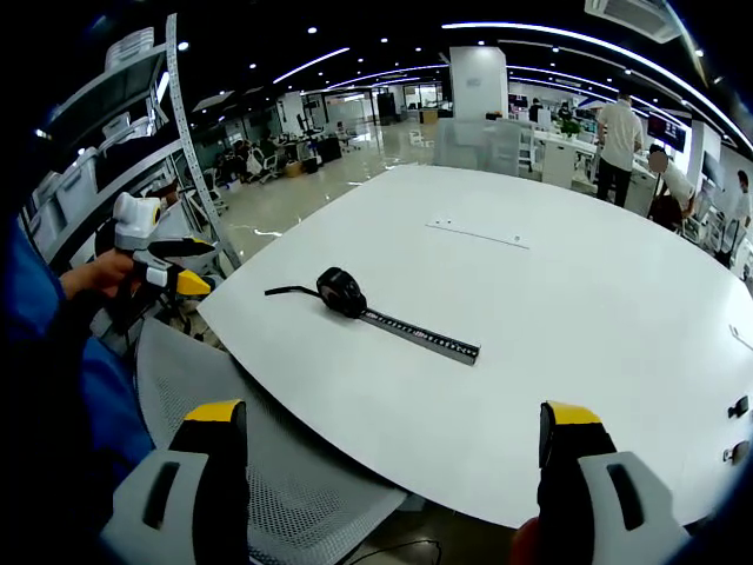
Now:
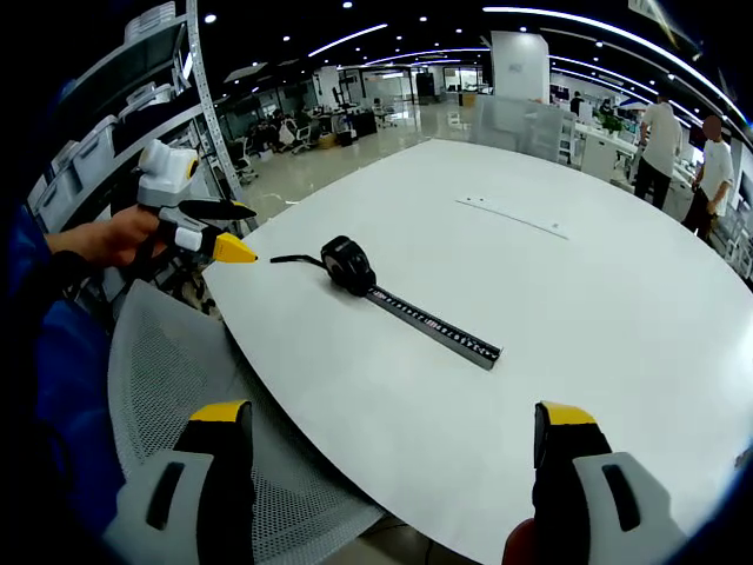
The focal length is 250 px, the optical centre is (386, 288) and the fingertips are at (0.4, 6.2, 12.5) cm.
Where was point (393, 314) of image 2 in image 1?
[385, 330]
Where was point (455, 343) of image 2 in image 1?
[441, 347]
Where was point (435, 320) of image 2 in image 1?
[422, 331]
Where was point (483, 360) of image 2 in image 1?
[465, 358]
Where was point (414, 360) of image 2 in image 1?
[409, 365]
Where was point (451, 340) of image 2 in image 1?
[437, 346]
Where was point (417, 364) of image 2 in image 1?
[411, 368]
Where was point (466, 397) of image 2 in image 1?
[456, 389]
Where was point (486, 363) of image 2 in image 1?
[468, 360]
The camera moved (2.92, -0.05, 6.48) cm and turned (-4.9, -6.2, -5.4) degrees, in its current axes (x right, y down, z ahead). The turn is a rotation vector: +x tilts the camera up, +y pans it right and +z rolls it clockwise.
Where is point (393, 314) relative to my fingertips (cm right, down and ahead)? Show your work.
Same point in image 1: (385, 330)
Lens distortion: small
Without the rotation = (385, 330) rotated by (4.9, 6.2, 5.4) degrees = (409, 309)
Parallax in x = 409 - 393 = 16 px
Pixels from centre = 409 - 386 = 23 px
Depth = (focal length · move right - pixels from centre · move ahead) / parallax = (250 · 2.92 - 23 · 6.48) / 16 = (730 - 149.04) / 16 = 580.96 / 16 = 36.3 cm
Right of the camera = (x - centre x) · depth / focal length = (393 - 386) · 36.3 / 250 = 1.0 cm
Down from the camera = (y - centre y) · depth / focal length = (314 - 288) · 36.3 / 250 = 3.8 cm
From the fingertips = (right, down, depth) - fingertips = (1.0, 3.8, 36.3) - (0.4, 6.2, 12.5) = (0.6, -2.4, 23.8) cm
Between the fingers? no
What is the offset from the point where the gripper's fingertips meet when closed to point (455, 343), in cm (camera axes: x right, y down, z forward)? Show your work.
Same point in image 1: (441, 347)
Lens distortion: too large to triangulate
Estimated depth ≈ 31.0 cm
Right of the camera ≈ 9.0 cm
Down from the camera ≈ 7.1 cm
From the fingertips = (right, down, depth) - fingertips = (9.0, 7.1, 31.0) - (0.4, 6.2, 12.5) = (8.6, 0.9, 18.5) cm
Between the fingers? no
